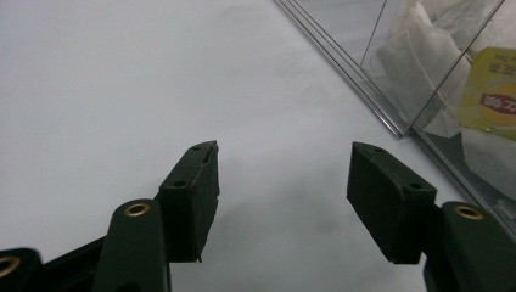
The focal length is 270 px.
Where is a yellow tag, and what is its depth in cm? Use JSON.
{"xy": [486, 113], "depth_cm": 10.2}
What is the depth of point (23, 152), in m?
0.135
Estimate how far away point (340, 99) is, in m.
0.162
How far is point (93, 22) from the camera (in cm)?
20.7
